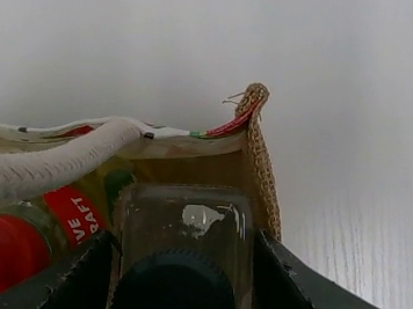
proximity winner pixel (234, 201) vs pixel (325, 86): pixel (234, 201)
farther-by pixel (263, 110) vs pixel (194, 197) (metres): 0.163
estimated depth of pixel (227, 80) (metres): 0.313
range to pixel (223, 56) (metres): 0.315
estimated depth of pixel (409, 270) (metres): 0.292
